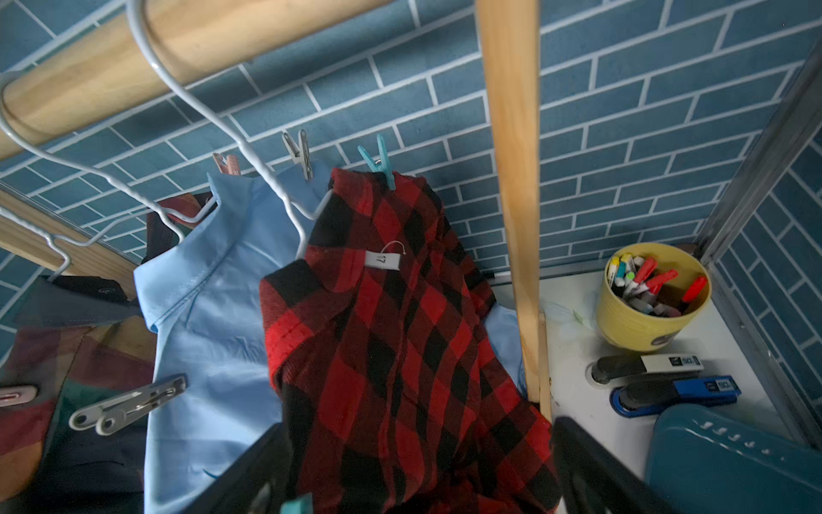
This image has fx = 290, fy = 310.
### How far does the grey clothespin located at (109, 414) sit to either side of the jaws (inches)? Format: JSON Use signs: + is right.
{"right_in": -7.3}

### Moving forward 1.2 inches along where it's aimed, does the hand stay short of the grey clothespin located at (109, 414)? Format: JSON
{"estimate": true}

